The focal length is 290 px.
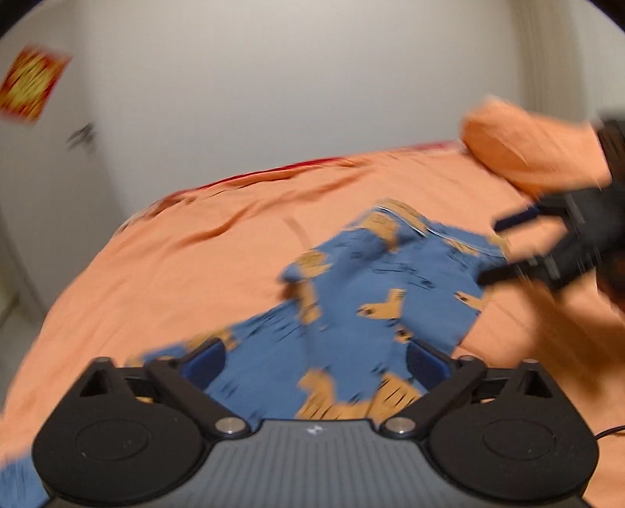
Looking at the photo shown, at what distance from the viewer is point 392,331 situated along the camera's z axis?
245mm

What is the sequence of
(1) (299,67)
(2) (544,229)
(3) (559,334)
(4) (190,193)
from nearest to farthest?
1. (3) (559,334)
2. (2) (544,229)
3. (4) (190,193)
4. (1) (299,67)

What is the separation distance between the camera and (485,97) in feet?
5.037

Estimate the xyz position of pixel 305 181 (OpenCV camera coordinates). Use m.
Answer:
(-0.030, -0.223, 0.689)

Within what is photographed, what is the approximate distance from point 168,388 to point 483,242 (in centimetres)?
37.8

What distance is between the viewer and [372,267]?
324mm

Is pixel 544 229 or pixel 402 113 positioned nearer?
pixel 544 229

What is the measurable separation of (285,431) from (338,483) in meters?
0.018

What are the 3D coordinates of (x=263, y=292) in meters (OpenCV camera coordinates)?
(-0.066, 0.024, 0.344)

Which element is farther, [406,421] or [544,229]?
[544,229]

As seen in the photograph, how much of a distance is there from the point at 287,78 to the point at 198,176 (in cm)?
84.3

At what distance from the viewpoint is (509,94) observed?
151.6cm

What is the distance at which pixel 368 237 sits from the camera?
35.4 centimetres

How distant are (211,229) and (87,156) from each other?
166.8 cm

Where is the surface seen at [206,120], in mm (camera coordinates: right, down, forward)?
(-697, -943, 1542)

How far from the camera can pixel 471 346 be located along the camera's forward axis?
23.3 cm

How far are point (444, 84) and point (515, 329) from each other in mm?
1917

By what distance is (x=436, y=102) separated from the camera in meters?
1.569

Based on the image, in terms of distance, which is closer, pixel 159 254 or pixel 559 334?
pixel 559 334

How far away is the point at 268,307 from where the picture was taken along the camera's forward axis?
1.046ft

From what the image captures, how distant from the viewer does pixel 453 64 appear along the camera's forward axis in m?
1.408

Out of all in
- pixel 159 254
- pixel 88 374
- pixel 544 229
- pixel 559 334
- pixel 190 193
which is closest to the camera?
pixel 88 374

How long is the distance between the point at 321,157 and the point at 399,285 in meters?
1.671
